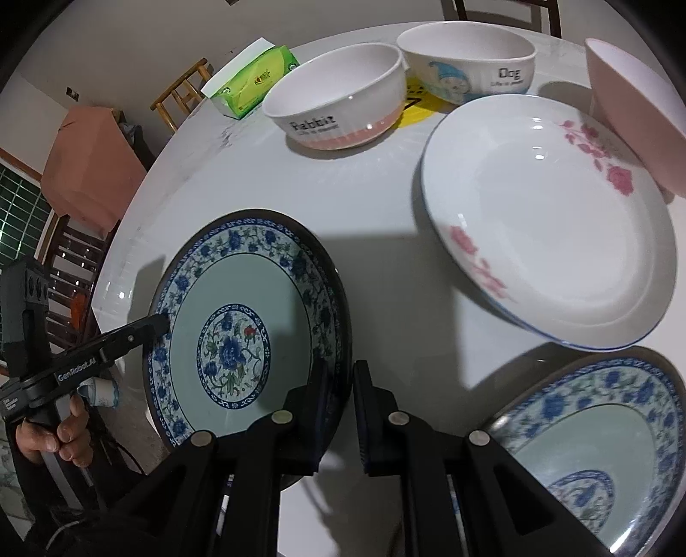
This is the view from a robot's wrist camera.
Between the spot at pixel 487,178 and the blue floral plate at 241,279, the one lying at greater depth is the blue floral plate at 241,279.
Between the spot at pixel 317,182 and the spot at pixel 236,369, the greater distance from the camera belongs to the spot at pixel 317,182.
The camera is separated from the spot at pixel 175,126 by 996 mm.
